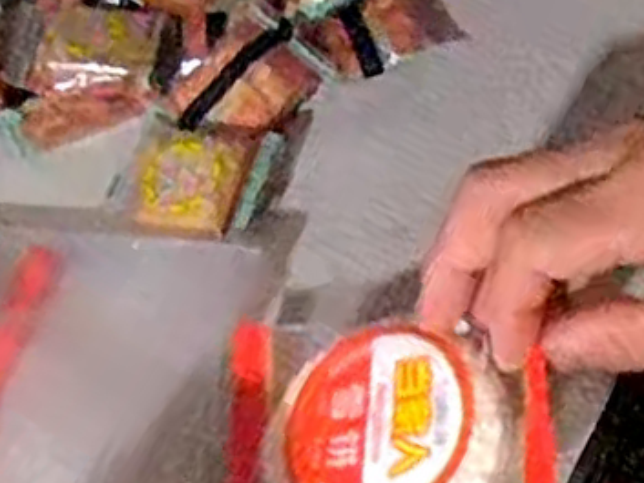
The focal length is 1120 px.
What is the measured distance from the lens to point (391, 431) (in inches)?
12.94

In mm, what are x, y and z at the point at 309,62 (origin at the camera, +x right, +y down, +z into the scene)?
(-5, -72, 450)

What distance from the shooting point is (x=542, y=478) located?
0.303 m

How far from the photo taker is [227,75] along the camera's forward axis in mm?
451

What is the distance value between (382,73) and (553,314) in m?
0.165

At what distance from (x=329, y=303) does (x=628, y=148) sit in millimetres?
144

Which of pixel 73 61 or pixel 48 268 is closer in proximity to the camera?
pixel 48 268

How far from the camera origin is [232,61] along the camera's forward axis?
0.453 m

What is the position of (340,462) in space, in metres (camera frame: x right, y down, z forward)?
(0.005, 0.066, 0.333)

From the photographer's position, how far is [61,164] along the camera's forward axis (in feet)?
1.482

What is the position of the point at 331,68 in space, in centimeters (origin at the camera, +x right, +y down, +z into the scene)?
(0.4, -6.9, 45.0)

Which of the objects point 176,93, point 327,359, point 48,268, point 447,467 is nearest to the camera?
point 447,467

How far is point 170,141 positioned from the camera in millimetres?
432

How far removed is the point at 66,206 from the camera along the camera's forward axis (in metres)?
0.447

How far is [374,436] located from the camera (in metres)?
0.331

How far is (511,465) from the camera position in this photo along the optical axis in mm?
307

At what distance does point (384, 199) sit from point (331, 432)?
0.389 ft

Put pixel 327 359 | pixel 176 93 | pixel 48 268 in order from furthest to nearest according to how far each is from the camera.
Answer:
pixel 176 93 > pixel 48 268 > pixel 327 359

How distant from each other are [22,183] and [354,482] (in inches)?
7.95

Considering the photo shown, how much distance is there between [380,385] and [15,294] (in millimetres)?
143

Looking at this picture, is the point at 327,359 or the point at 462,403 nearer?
the point at 462,403

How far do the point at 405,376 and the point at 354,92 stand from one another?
0.494ft

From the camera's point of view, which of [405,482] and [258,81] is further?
[258,81]
